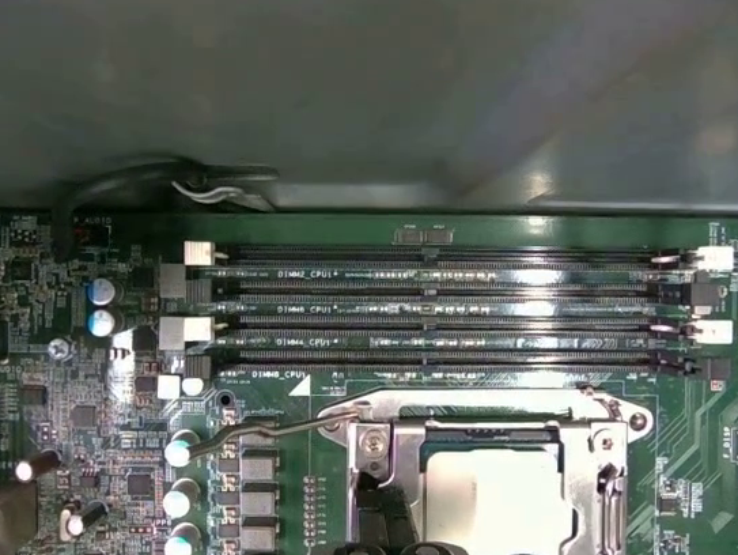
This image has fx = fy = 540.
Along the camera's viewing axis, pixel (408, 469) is 16 centimeters out.
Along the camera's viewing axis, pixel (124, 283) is 16 centimeters out.
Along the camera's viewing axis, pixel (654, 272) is 16 centimeters out.
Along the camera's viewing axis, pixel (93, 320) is 15 centimeters out.
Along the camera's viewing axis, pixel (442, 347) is 16 centimeters out.
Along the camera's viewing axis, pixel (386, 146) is 11 centimeters out.
